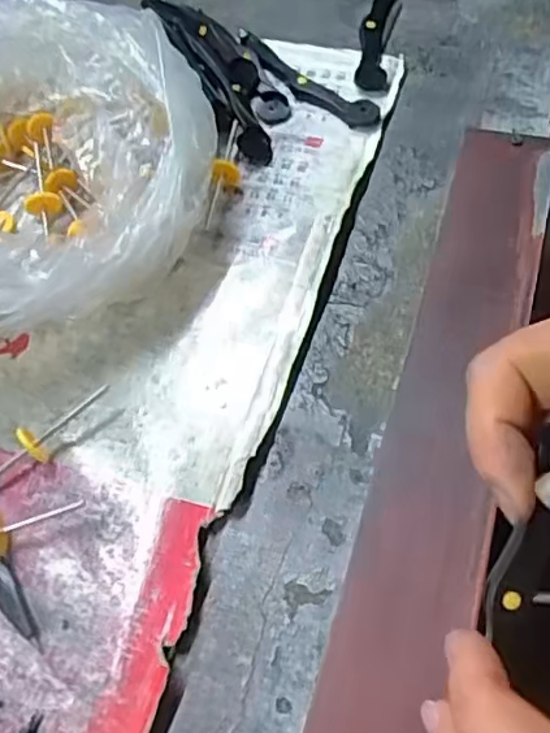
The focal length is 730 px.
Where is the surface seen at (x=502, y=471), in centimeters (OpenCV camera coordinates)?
(6.0, 2.8, 18.8)

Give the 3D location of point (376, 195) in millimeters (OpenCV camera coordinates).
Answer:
(51, -86, 362)

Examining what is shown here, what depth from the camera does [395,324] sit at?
32.4cm

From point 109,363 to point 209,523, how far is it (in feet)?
0.298

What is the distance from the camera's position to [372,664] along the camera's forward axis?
0.269 metres

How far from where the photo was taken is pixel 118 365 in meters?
0.330

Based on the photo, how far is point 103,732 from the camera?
25.6 cm

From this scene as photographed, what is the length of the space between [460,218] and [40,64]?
0.725ft

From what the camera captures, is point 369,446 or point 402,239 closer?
point 369,446

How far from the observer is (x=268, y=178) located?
37.3cm

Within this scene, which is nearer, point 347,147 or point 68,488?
point 68,488

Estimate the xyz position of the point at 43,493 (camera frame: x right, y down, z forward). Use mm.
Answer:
(-94, 52, 305)

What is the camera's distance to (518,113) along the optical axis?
373mm

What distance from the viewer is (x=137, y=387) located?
0.325m

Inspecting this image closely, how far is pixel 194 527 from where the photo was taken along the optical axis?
28.7 cm

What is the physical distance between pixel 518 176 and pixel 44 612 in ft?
0.950

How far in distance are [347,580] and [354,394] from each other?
7.8 cm

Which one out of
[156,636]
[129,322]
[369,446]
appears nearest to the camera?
[156,636]

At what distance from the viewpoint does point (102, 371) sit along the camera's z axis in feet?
1.085

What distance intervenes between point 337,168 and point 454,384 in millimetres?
131

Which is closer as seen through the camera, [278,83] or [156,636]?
[156,636]

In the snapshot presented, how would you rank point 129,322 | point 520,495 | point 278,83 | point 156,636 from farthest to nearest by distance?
point 278,83 > point 129,322 > point 156,636 > point 520,495

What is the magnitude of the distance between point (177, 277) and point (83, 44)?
0.397ft
